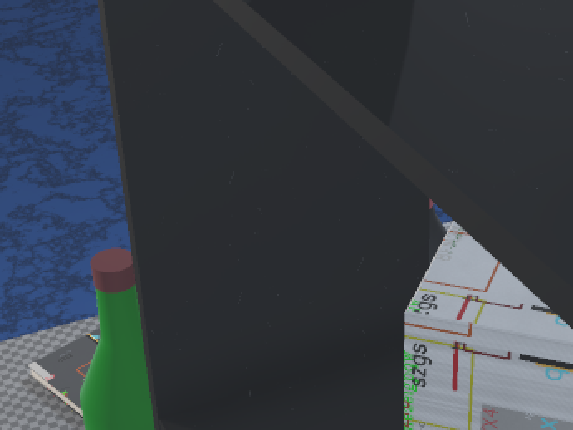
(1) What's the camera-distance offset of the point at [150, 324] beyond the point at [455, 414]? Answer in millimetres. Tell me briefly.
Solution: Something like 227 millimeters.
(2) How far away does the point at [387, 402] sit from the point where this was shot? Answer in millimetres. Tell me briefly.
Solution: 729 millimeters.
(3) Tell me if the point at [294, 165] is farther away than the point at [440, 40]. Return a boolean.
Solution: True
(4) The point at [132, 105] from the point at [440, 40], distance? Answer in millimetres. Tell me briefly.
Solution: It's about 262 millimeters.
(5) Say the depth of the point at [132, 105]. Answer in millimetres. Tell me briefly.
Solution: 628 millimeters from the camera.
(6) Guess how far the point at [394, 404] is from the lens. Answer in millimetres. Tell me briefly.
Solution: Approximately 728 millimeters.
